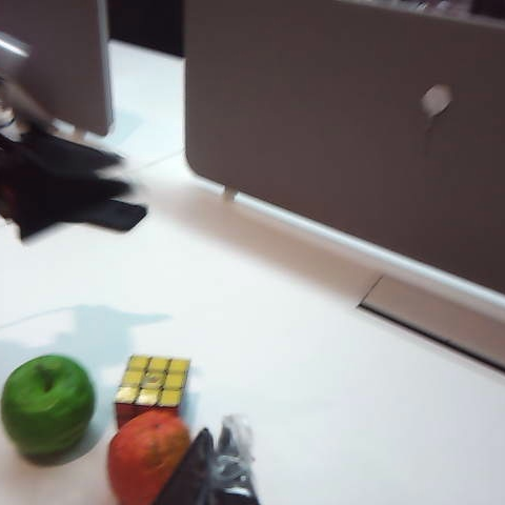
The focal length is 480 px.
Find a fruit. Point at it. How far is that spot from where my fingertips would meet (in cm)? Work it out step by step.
Where the fingertips would meet: at (218, 437), depth ≈ 9.6 cm
Fruit: at (47, 402), depth ≈ 39.9 cm
Ahead = object depth − fingertip depth = 39.9 − 9.6 = 30.3 cm
Right of the fingertips ≈ -16.9 cm
Down from the fingertips ≈ 8.8 cm
Total distance = √(ahead² + right² + down²) = √(30.3² + (-16.9)² + 8.8²) = 35.8 cm
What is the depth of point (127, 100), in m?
1.27
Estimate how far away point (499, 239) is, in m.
0.63
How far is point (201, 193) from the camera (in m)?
0.88
